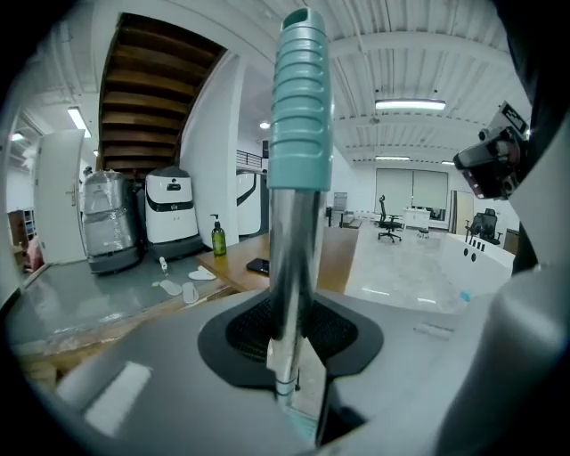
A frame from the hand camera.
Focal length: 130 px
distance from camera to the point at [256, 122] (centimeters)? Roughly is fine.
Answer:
645 centimeters
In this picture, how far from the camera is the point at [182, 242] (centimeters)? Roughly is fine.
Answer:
135 centimeters
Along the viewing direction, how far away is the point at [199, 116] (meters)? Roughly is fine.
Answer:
1.36 meters
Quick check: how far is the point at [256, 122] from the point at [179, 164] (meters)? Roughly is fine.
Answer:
6.45 meters
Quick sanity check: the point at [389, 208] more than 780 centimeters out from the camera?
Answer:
nope
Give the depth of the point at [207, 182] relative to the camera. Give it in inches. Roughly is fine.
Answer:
53 inches
